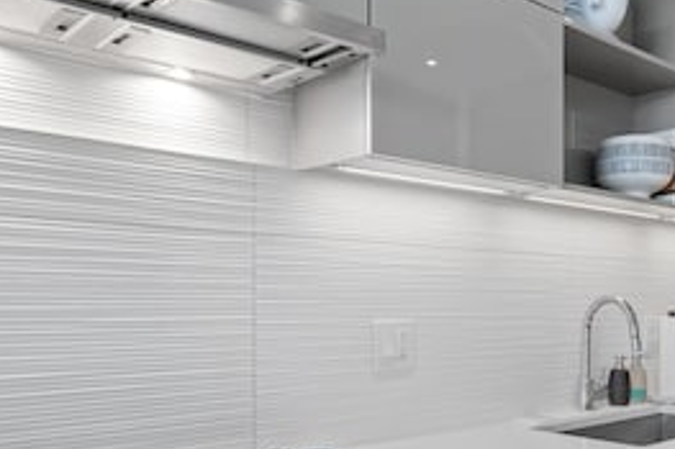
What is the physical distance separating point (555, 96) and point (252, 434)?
3.47ft

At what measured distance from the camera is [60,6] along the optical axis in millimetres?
1281

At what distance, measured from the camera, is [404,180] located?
185cm

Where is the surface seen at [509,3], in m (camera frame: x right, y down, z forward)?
(0.41, -0.51, 1.76)

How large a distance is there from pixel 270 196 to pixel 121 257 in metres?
0.33

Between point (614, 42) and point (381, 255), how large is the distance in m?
0.90

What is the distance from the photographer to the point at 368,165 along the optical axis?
164 centimetres

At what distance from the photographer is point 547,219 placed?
2.19 m

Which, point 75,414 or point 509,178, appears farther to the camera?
point 509,178

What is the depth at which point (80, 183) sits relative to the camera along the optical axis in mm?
1511

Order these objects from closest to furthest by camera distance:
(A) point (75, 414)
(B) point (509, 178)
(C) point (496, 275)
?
(A) point (75, 414)
(B) point (509, 178)
(C) point (496, 275)

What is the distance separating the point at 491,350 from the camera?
79.4 inches

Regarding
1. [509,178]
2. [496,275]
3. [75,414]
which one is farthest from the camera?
[496,275]

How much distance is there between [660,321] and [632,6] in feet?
3.59

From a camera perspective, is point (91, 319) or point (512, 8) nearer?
point (91, 319)

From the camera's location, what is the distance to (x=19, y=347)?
1.42 meters

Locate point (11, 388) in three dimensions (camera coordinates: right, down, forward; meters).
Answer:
(-0.53, 0.29, 1.41)

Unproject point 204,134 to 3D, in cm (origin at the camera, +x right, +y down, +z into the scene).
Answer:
(-25, -17, 163)

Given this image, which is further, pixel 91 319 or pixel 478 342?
pixel 478 342

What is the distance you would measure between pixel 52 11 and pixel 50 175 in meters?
0.30

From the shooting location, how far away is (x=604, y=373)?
228cm

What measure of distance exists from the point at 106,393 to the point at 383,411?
0.62 meters

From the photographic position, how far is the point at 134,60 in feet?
5.10
